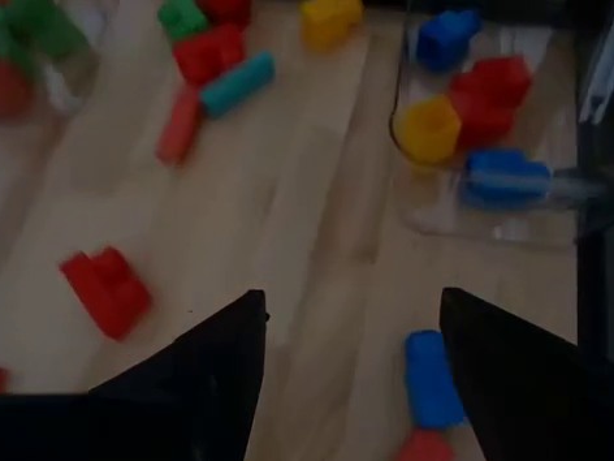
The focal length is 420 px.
viewer distance to the blue block: 26.0 centimeters
camera-to-red stub distance: 29.9 centimeters
length of the red stub: 6.5 centimeters
gripper opening for the red stub: 4.1 centimeters
range the red stub at (107,289) to the blue block at (429,378): 22.9 centimeters
